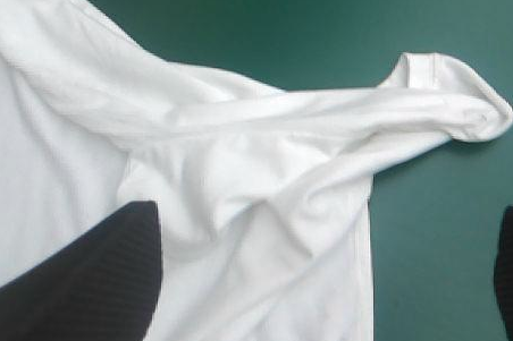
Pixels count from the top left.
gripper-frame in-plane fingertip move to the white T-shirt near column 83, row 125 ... left 18.1 cm / down 9.6 cm
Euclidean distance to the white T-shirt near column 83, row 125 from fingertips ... 34.9 cm
